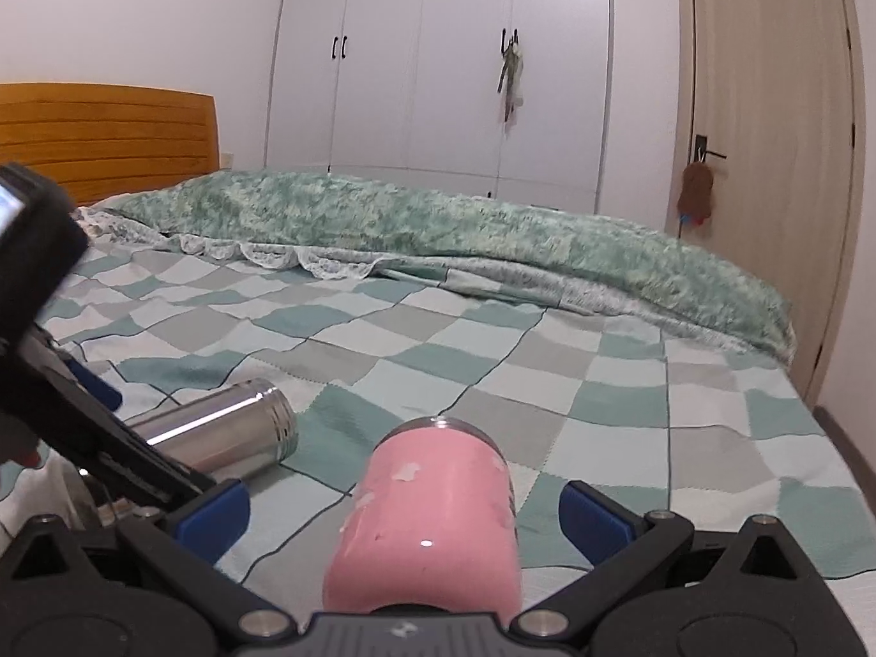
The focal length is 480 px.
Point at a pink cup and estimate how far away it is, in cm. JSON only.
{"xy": [428, 534], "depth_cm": 16.8}
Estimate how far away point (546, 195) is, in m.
1.872
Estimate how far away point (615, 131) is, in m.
1.663
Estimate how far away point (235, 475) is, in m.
0.280
